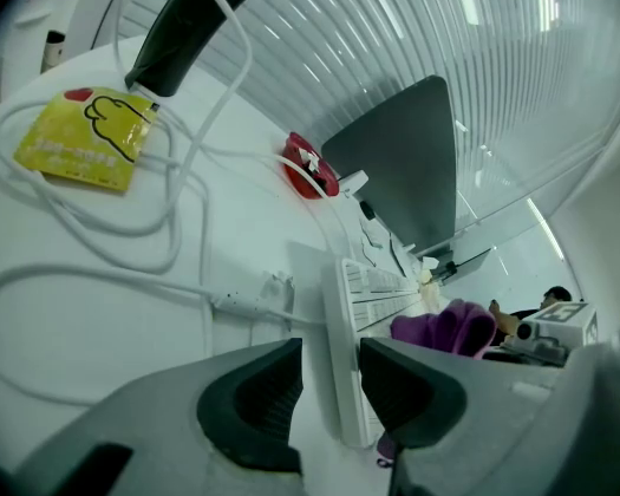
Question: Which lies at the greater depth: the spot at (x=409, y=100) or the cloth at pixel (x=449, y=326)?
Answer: The spot at (x=409, y=100)

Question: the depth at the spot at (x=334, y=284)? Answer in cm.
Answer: 11.8 centimeters

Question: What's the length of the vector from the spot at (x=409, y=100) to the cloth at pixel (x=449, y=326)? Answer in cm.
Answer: 30.6 centimeters

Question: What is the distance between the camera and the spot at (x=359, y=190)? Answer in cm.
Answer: 37.9 centimeters

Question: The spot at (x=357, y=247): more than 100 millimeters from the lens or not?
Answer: Yes

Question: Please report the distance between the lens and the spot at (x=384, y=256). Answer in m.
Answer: 0.401 meters

